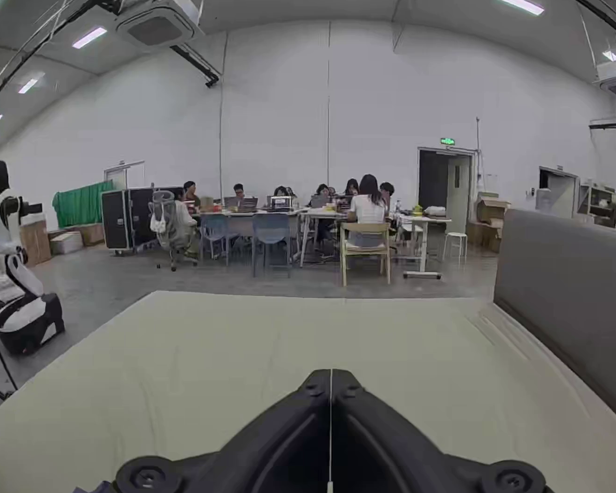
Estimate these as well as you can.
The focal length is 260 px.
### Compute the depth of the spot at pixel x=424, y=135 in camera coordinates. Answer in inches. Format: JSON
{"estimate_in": 211.3}

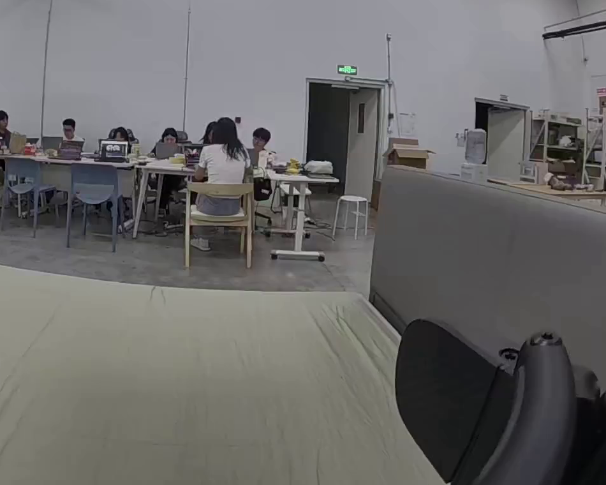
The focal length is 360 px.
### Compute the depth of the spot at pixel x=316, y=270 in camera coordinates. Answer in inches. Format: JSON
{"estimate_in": 125.4}

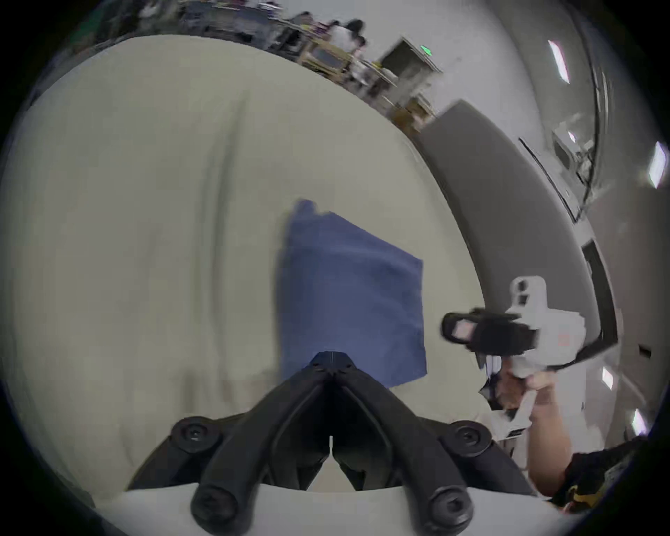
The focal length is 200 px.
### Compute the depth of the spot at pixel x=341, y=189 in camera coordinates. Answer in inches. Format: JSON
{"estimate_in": 12.6}

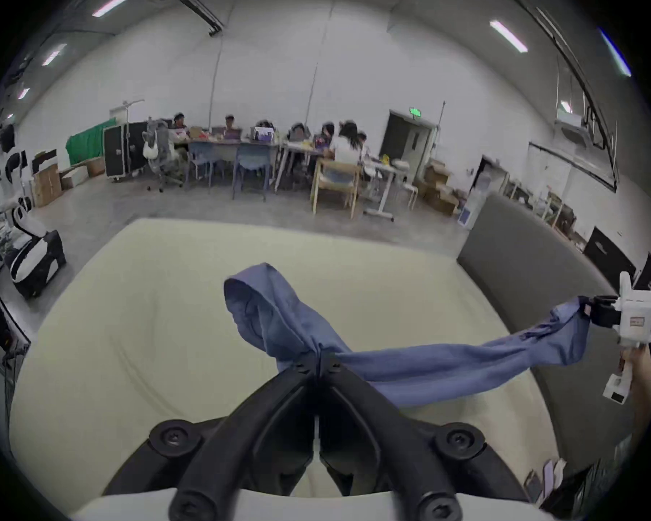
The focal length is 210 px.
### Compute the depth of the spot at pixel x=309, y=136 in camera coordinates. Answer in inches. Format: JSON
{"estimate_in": 143.5}

